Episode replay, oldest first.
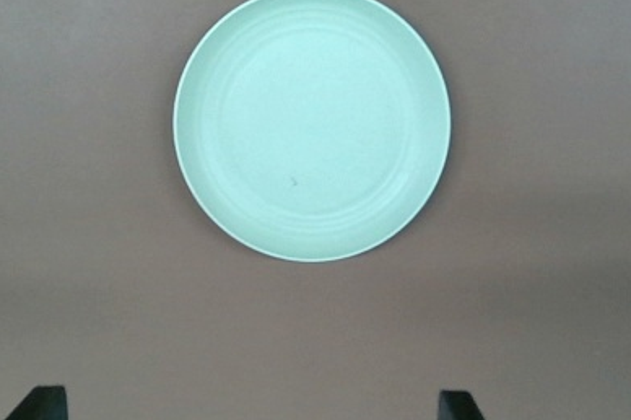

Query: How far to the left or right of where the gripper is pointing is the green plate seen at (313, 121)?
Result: 1.0in to the right.
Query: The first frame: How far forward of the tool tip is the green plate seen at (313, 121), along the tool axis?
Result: 14.8in.
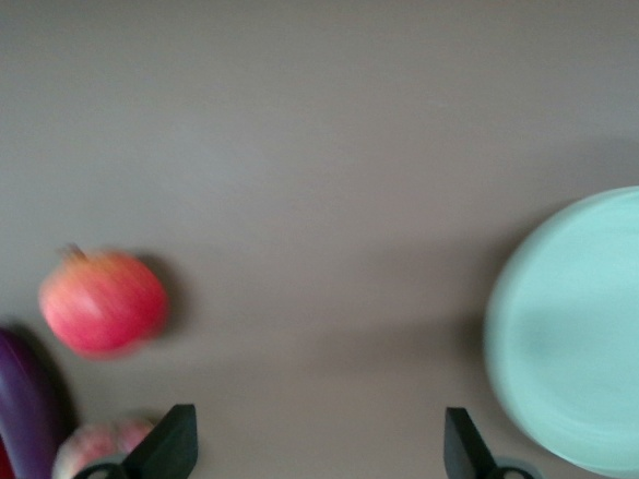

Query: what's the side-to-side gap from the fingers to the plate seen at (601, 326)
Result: 8.1in to the right.
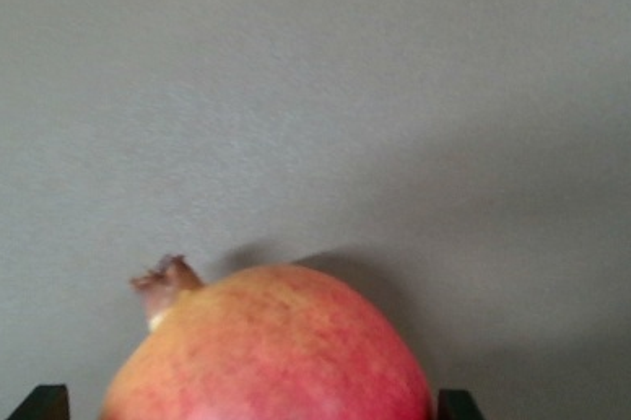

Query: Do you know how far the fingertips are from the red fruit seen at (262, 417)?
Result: 1.8in.
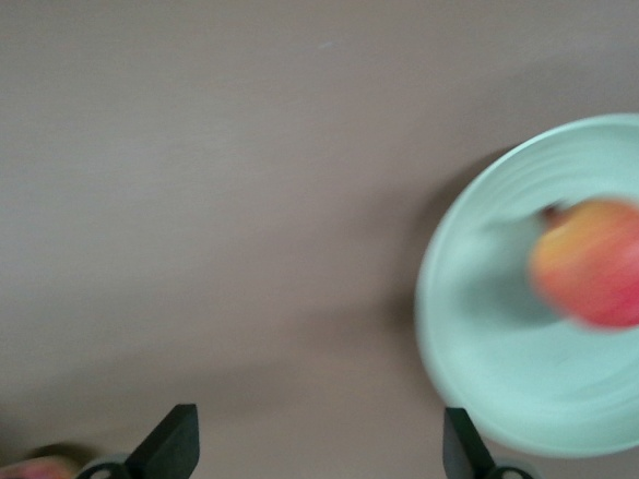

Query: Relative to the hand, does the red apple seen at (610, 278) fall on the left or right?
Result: Right.
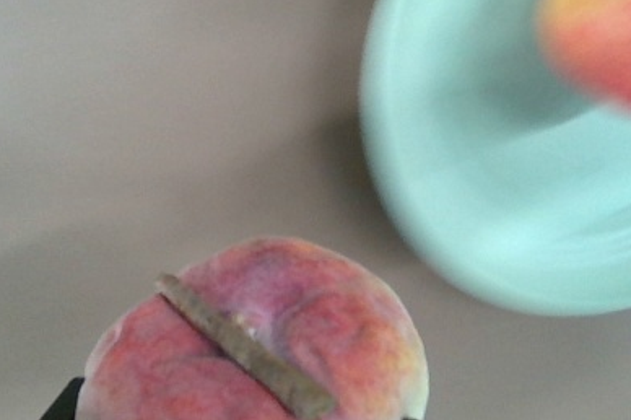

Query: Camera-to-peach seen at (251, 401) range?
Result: 4.4in.
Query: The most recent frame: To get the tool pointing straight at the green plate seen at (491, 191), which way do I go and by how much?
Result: 3.9in to the right; 1.5in up.
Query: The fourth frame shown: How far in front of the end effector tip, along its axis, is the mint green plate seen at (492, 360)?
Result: 5.1in.
